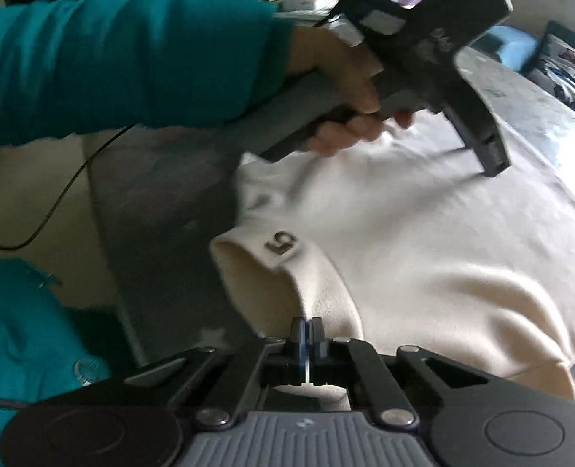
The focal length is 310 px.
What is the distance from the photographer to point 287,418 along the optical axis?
5.5 cm

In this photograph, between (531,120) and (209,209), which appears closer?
(209,209)

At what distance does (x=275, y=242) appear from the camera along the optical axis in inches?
7.91

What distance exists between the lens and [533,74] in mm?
1070

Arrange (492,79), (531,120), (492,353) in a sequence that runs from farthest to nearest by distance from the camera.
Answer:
1. (492,79)
2. (531,120)
3. (492,353)

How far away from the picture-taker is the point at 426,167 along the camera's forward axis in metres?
0.257

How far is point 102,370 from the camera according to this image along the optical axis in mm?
174

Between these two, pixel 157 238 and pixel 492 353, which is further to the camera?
pixel 157 238

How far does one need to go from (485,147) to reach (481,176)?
9.8cm

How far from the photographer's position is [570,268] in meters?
0.182

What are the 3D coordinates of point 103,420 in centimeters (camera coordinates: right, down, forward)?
(-4.0, 3.8, 4.9)

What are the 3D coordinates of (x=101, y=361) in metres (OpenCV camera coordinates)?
(-0.133, 0.087, 0.178)

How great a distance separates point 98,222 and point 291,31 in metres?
0.229

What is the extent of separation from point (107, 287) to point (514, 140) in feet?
1.427

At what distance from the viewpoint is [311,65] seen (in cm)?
16.6

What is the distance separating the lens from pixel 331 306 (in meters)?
0.176

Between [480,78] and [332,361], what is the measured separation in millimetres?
507

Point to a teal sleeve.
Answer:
[114,63]
